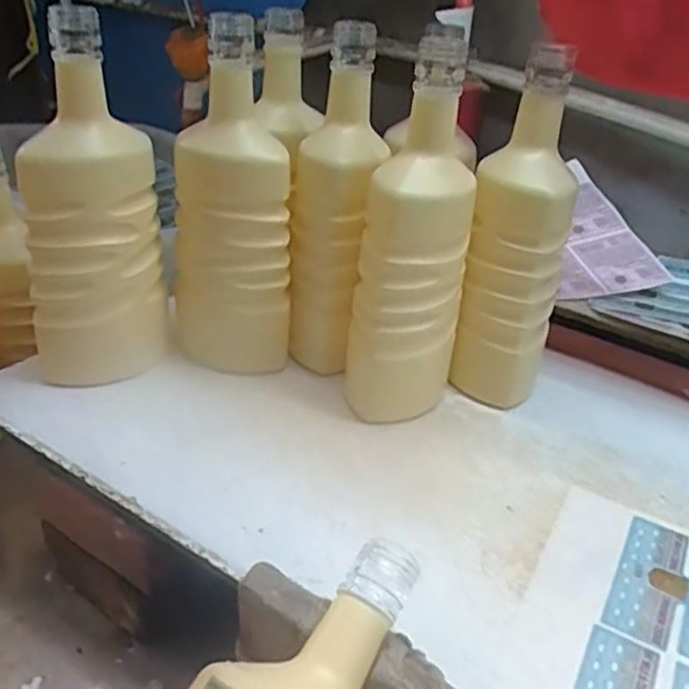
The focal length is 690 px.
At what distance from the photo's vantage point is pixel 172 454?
1.506ft

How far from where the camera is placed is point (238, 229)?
484mm

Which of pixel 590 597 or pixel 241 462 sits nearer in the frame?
pixel 590 597

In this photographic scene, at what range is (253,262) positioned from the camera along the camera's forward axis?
50.1 cm

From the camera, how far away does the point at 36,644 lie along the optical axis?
46.4 centimetres

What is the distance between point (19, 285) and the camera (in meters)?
0.568

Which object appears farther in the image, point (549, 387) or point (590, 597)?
point (549, 387)

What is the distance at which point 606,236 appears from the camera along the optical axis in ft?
2.440

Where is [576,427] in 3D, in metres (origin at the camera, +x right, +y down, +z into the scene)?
(0.174, 0.062, 0.521)

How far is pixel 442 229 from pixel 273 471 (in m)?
0.191

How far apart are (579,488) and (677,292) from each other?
334mm

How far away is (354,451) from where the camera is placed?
18.79 inches

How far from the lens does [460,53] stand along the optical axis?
0.420 m

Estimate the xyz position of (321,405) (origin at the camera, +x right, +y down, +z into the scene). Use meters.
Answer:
(-0.017, 0.046, 0.519)

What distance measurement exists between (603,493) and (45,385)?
40.0 cm

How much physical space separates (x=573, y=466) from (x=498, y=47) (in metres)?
0.533

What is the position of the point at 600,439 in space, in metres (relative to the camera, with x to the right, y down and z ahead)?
(0.188, 0.070, 0.510)

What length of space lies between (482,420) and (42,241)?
1.093 feet

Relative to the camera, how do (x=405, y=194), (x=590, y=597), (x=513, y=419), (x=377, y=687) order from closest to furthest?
(x=377, y=687), (x=590, y=597), (x=405, y=194), (x=513, y=419)

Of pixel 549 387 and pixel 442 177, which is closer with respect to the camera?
pixel 442 177

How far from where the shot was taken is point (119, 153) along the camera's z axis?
0.449 meters

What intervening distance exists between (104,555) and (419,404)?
239mm

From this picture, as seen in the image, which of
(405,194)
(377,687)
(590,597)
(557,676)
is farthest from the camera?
(405,194)
